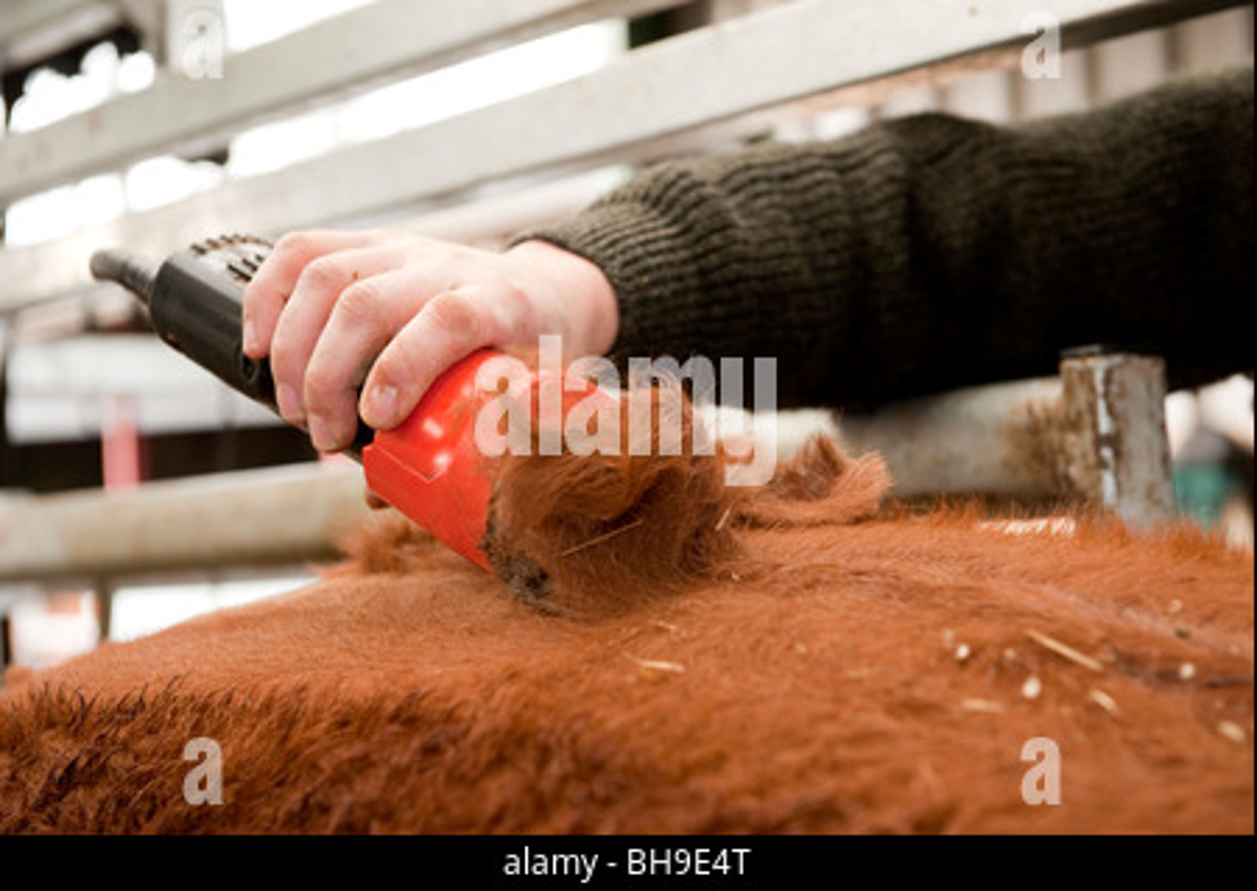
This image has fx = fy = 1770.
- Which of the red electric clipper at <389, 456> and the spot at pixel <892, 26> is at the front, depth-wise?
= red electric clipper at <389, 456>
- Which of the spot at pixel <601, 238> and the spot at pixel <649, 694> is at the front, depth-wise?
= spot at pixel <649, 694>
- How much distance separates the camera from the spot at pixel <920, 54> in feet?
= 4.4
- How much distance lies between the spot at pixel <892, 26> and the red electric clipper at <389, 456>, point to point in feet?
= 2.0
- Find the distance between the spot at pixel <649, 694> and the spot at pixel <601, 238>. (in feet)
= 1.9
